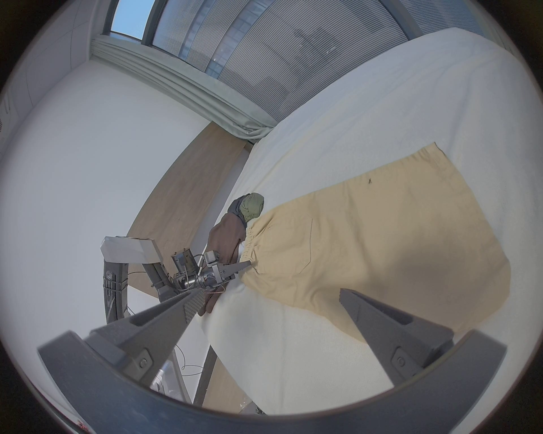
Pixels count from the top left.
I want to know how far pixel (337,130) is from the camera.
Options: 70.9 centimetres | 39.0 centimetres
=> 39.0 centimetres
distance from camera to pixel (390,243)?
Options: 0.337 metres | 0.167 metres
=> 0.167 metres
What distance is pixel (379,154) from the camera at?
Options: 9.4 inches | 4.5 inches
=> 9.4 inches
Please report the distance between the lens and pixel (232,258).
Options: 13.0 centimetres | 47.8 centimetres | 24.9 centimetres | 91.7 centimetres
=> 47.8 centimetres
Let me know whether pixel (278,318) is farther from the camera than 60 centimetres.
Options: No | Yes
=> No
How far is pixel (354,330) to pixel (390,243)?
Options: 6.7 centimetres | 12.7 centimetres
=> 12.7 centimetres
